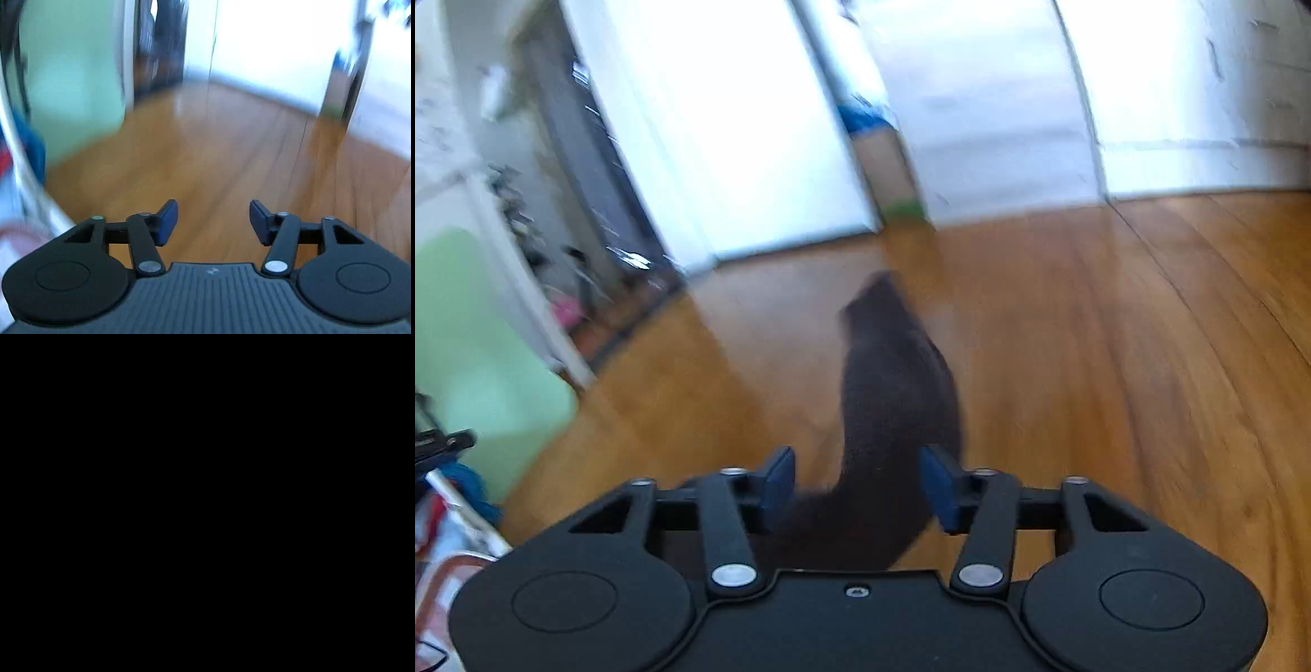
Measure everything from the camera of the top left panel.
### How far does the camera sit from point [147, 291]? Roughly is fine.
Roughly 5cm.

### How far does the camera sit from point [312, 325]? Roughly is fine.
Roughly 4cm.

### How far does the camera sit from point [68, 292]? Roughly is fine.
Roughly 5cm.

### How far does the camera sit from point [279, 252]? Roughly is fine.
Roughly 7cm.

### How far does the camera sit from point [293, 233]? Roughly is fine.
Roughly 8cm.

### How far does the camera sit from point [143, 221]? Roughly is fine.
Roughly 10cm.

